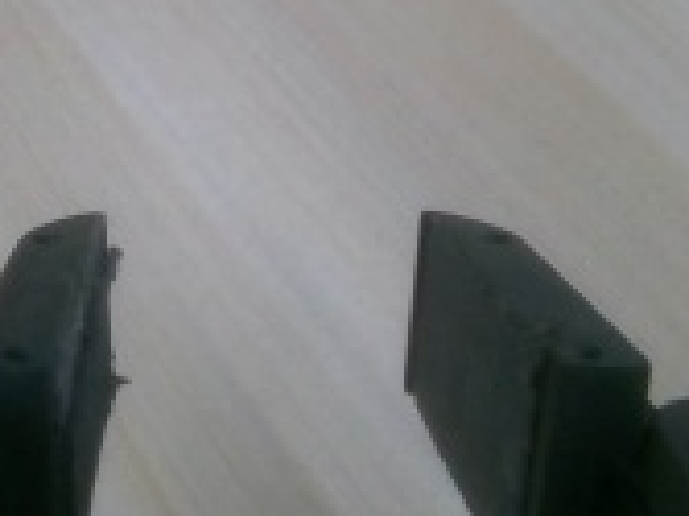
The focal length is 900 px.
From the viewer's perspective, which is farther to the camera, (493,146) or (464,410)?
(493,146)

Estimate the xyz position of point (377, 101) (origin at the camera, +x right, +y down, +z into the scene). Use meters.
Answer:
(0.006, -0.032, 0.185)

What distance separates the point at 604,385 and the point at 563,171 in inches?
4.33

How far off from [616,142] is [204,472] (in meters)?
0.102

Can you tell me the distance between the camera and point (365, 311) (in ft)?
0.540

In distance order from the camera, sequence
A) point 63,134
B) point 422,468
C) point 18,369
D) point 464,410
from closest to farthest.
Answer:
point 18,369, point 464,410, point 422,468, point 63,134

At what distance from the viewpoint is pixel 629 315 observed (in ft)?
0.555

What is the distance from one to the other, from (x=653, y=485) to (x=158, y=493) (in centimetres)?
9.3

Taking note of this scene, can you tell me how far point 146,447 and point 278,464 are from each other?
0.022m

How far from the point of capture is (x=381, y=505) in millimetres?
150

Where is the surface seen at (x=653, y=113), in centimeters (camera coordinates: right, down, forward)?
(5.9, -2.9, 18.9)

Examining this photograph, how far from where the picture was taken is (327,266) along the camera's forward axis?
0.168m

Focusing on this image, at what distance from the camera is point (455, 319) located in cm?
9.5

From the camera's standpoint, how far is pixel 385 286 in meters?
0.167

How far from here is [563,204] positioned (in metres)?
0.178

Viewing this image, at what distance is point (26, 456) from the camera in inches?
2.76

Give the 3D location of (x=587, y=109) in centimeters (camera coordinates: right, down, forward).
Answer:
(4.7, -3.0, 18.8)

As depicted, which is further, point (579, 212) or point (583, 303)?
point (579, 212)

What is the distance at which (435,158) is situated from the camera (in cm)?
18.0

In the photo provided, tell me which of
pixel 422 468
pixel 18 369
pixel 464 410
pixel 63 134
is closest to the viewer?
pixel 18 369

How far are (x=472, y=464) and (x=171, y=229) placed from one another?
0.093m

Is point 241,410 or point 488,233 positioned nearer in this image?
point 488,233

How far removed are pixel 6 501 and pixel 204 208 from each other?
104 mm
